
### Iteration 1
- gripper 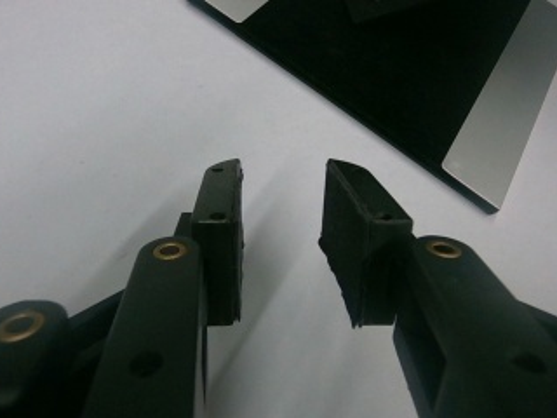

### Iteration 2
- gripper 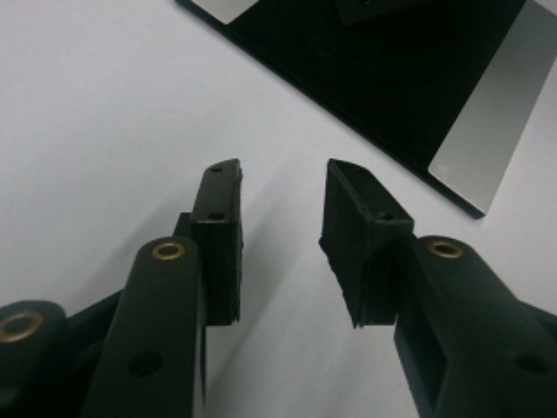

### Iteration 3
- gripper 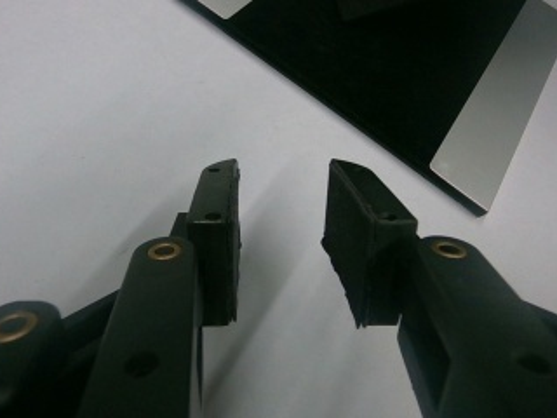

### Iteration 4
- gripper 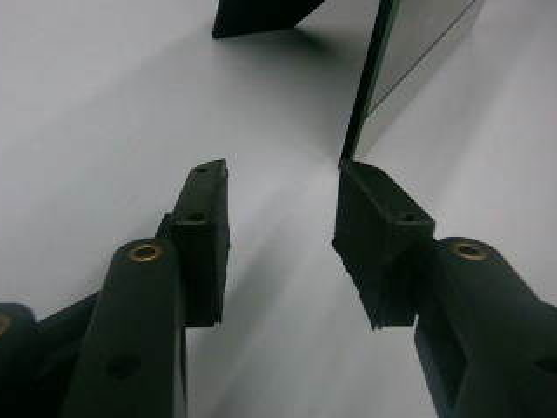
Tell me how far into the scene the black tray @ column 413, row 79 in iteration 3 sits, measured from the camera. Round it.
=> 7 inches
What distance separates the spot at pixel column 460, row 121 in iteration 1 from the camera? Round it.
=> 7 inches
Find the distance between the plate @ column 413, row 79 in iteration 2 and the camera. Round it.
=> 7 inches
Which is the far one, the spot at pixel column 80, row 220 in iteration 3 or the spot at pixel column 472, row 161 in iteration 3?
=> the spot at pixel column 472, row 161 in iteration 3
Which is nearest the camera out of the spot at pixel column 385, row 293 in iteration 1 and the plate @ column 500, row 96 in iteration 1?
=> the spot at pixel column 385, row 293 in iteration 1
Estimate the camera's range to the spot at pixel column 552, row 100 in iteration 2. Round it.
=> 8 inches
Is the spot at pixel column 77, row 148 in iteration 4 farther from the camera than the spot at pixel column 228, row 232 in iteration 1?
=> yes
